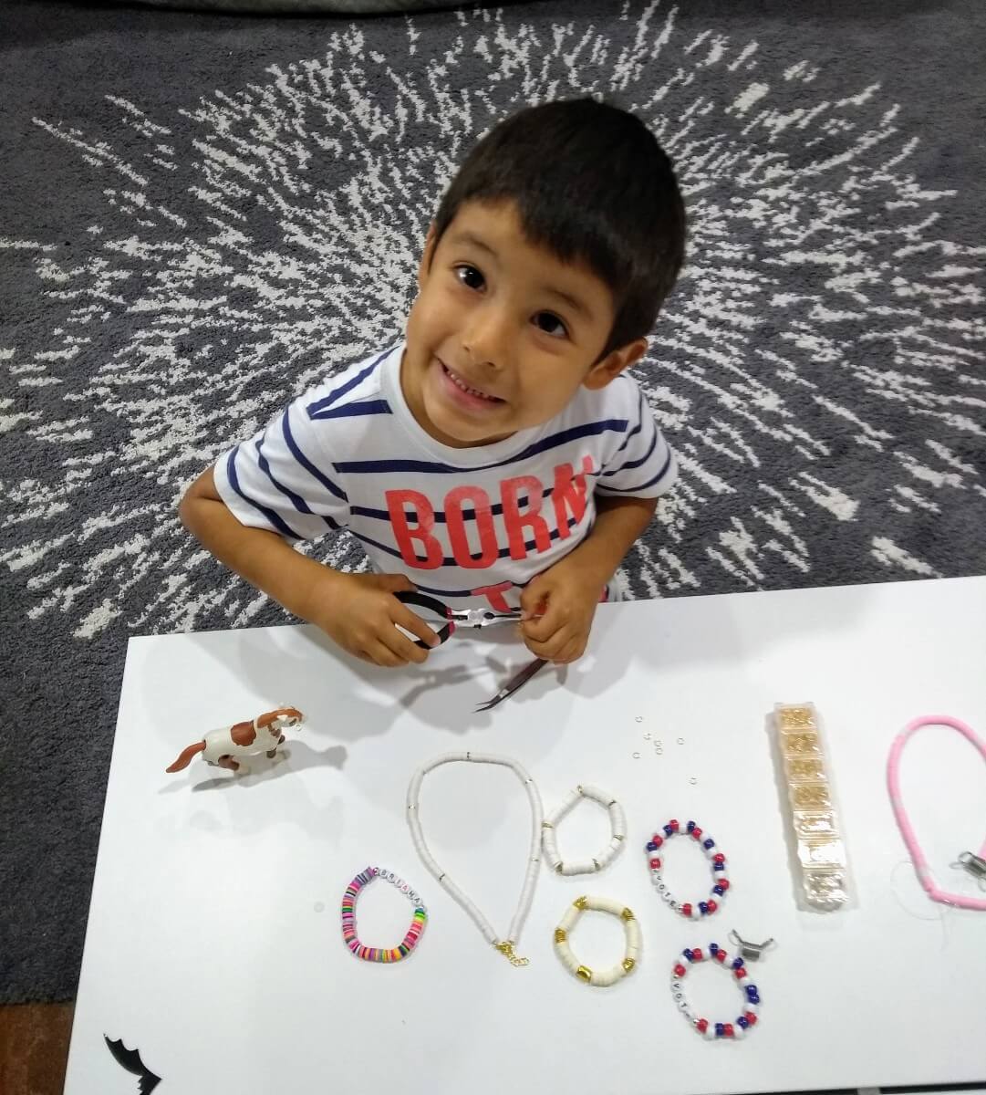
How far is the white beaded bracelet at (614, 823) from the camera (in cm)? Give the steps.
Edges: (583, 786), (583, 876)
Physical span ≈ 5.8 cm
Apparent span = 876 - 786 = 90 px
Focal length ≈ 900 px
Distance = focal length · physical span / apparent span = 900 · 5.8 / 90 = 58.0 cm
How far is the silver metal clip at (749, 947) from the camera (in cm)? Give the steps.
Edges: (728, 934), (774, 944)
Physical span ≈ 2.9 cm
Apparent span = √((774 - 728)² + (944 - 934)²) = 47 px
Distance = focal length · physical span / apparent span = 900 · 2.9 / 47 = 55.5 cm
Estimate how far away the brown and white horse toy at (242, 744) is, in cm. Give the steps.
Edges: (165, 770), (302, 722)
Physical span ≈ 9.4 cm
Apparent span = √((302 - 165)² + (770 - 722)²) = 145 px
Distance = focal length · physical span / apparent span = 900 · 9.4 / 145 = 58.3 cm
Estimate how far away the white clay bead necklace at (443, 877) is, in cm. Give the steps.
Edges: (516, 762), (509, 963)
Physical span ≈ 13.0 cm
Apparent span = √((516 - 509)² + (963 - 762)²) = 201 px
Distance = focal length · physical span / apparent span = 900 · 13.0 / 201 = 58.2 cm
